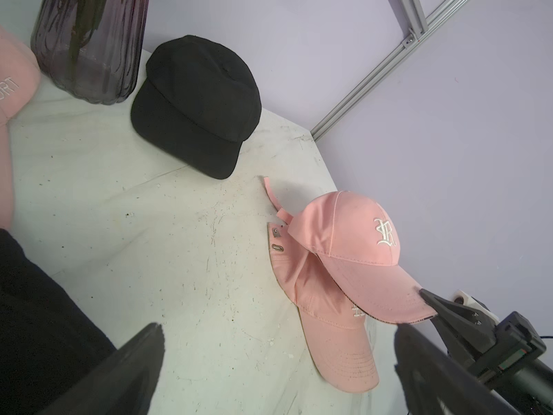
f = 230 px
Input: depth of pixel [133, 262]
A: 9.9 inches
B: 5.5 inches
Output: A
Input: What is the distance between the camera and pixel [157, 253]?
A: 4.6 inches
B: 10.7 inches
C: 16.4 inches
D: 7.0 inches
Output: B
Input: What's the camera depth reading for pixel [446, 388]?
A: 2.6 inches
B: 1.2 inches
C: 1.8 inches
D: 0.8 inches
Output: A
Input: So how far away from us is pixel [111, 394] in this picture?
A: 1.4 inches
B: 2.7 inches
C: 5.1 inches
Output: B
Input: Which is at a greater distance from the camera, pixel [395, 63] or pixel [381, 274]?
A: pixel [381, 274]
B: pixel [395, 63]
Output: B
Input: Give the 3D distance separating pixel [157, 253] and pixel [381, 274].
A: 11.7 inches
B: 17.0 inches
C: 24.7 inches
Output: A
